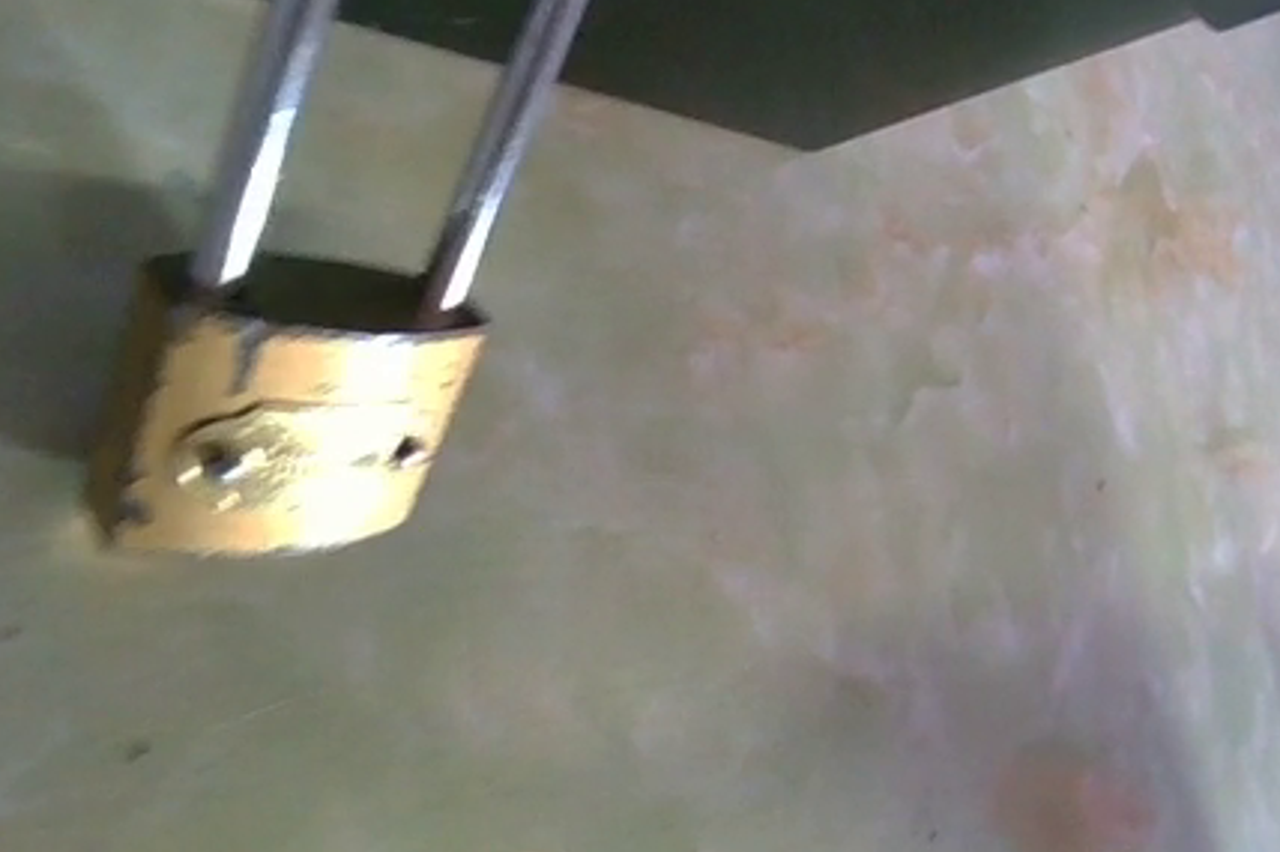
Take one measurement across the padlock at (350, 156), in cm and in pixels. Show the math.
True size: about 2.4 cm
Edge pixels: (230, 119), (501, 204)
Size in the image = sqrt((501 - 230)^2 + (204 - 119)^2) = 284 px
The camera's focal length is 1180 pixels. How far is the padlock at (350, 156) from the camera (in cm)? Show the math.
Distance = focal length * true size / size in the image = 1180 * 2.4 / 284 = 10.0 cm
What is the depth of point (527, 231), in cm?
15.1
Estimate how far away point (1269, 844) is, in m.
0.36
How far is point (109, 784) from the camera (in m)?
0.10
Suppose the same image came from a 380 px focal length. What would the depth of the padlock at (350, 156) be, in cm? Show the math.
Distance = focal length * true size / size in the image = 380 * 2.4 / 284 = 3.2 cm
